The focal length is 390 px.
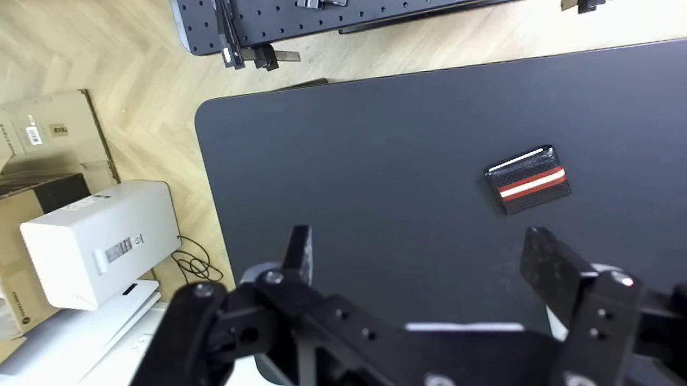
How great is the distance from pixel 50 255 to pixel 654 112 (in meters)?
1.764

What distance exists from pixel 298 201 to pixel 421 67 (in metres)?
0.749

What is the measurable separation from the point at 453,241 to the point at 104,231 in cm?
134.0

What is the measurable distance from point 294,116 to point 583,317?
2.182 ft

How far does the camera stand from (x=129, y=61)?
1.620 metres

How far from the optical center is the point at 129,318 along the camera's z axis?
1.853 m

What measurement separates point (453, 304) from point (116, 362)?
5.267 feet

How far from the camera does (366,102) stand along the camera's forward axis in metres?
0.675

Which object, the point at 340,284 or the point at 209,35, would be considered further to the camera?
the point at 340,284

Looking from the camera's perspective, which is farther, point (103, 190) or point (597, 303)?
point (103, 190)

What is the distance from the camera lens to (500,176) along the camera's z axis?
64.4cm

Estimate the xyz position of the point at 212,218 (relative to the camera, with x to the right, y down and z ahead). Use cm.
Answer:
(-60.6, 10.7, 179.8)

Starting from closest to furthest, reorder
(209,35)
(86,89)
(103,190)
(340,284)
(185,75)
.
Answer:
(209,35), (340,284), (185,75), (86,89), (103,190)

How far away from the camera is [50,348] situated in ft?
5.566

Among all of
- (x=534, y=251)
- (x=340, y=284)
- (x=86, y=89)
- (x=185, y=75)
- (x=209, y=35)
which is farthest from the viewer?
(x=86, y=89)

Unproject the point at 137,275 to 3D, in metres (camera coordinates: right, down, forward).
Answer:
(-0.866, 0.335, 1.641)

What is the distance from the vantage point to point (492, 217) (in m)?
0.689

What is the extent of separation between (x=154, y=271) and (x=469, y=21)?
181.8cm

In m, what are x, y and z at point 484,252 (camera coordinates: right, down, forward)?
(0.254, 0.104, 0.715)

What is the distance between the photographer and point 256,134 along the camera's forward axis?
74.8cm

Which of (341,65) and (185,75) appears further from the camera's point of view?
(185,75)

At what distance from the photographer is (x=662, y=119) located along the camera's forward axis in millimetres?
575

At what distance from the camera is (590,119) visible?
59.9cm
